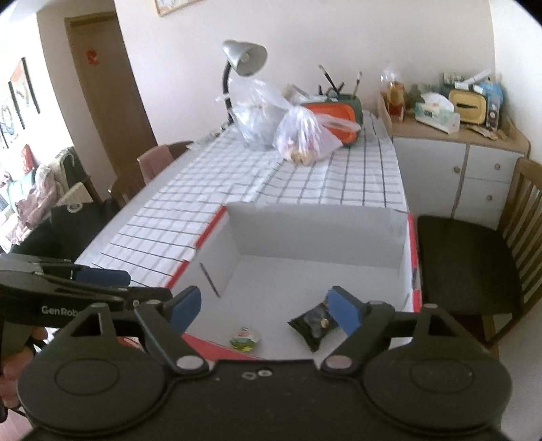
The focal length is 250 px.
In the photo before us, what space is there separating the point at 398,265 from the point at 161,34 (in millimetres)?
1411

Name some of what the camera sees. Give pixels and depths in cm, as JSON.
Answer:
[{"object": "open red-and-white cardboard box", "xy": [408, 240], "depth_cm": 26.8}, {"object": "white cabinet", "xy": [457, 159], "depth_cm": 65.3}, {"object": "desk lamp", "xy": [244, 61], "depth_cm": 72.3}, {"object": "wooden chair", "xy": [474, 268], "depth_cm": 61.8}, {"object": "black snack packet", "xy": [315, 324], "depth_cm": 28.9}, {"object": "small green-and-white egg-shaped snack", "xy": [245, 338], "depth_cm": 30.2}]

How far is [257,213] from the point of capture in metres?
0.375

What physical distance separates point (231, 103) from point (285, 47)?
0.349 m

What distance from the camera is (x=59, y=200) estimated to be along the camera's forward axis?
4.957 ft

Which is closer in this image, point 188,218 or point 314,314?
point 314,314

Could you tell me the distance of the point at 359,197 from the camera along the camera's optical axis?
1.672 feet

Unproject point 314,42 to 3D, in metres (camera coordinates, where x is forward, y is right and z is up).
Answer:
(0.823, 0.200, 0.782)

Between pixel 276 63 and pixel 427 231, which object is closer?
pixel 427 231

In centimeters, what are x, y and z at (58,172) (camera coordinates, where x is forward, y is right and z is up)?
(152.7, -173.3, 48.6)

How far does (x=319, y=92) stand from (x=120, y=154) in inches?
87.13

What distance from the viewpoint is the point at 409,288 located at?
234 mm

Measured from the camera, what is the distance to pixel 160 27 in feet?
2.928

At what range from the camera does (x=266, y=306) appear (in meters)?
0.354

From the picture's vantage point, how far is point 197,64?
101.3cm

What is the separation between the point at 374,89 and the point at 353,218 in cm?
86.9

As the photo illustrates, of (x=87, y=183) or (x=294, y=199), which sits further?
(x=87, y=183)

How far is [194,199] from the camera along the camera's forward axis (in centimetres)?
64.0
